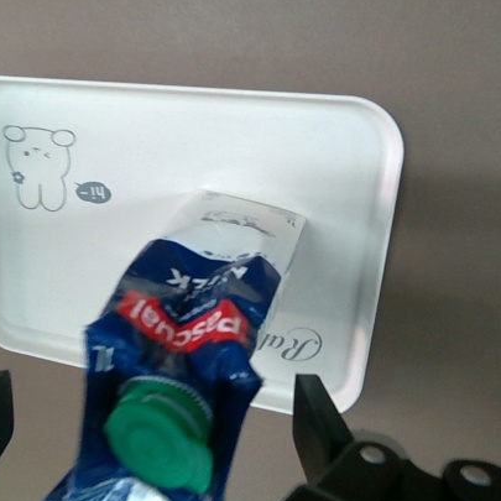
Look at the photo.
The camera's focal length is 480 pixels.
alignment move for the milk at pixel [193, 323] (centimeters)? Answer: Right: 1 centimetre, then up: 2 centimetres.
